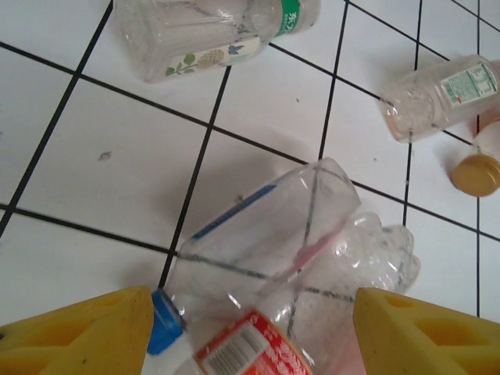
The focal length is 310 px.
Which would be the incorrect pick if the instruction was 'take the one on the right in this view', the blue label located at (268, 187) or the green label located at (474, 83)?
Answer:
The blue label
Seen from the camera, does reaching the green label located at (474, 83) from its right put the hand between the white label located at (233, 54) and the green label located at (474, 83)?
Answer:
No
